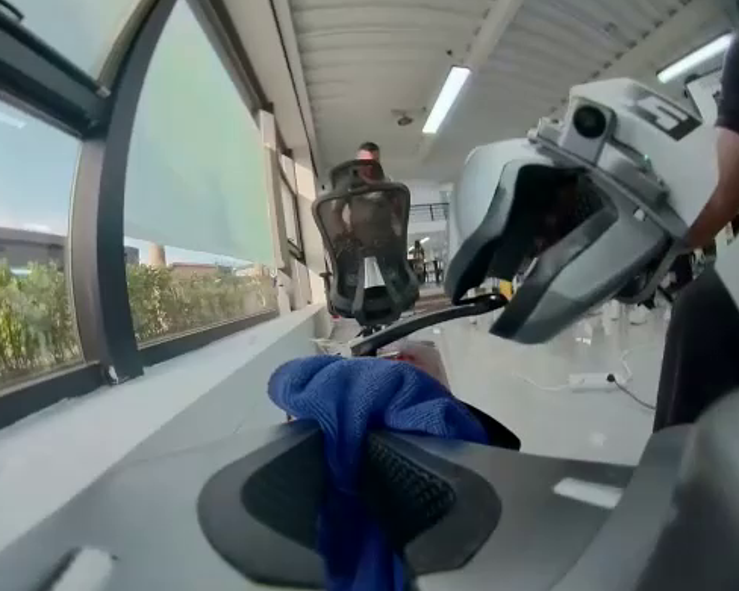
Input: Along the viewing direction, how far away is the blue cloth located at (358, 399) (millimetres)? Roughly is fine.
Output: 90 millimeters.
Input: Along the viewing direction, how far away is pixel (258, 111) (millimetres)? Roughly is fine.
Output: 1850 millimeters.
Input: Along the viewing direction, how far away is pixel (342, 488) (millimetres)? Roughly is fine.
Output: 86 millimeters.
Input: Along the viewing direction, how far away is pixel (293, 165) (millimetres)? Roughly is fine.
Output: 2894 millimeters.
Input: Along the viewing direction, how far away is pixel (141, 281) (millimetres)? Roughly is fine.
Output: 469 millimeters.
Input: Along the viewing direction, how far away is pixel (373, 252) (millimetres)? Roughly is fine.
Output: 1168 millimeters.
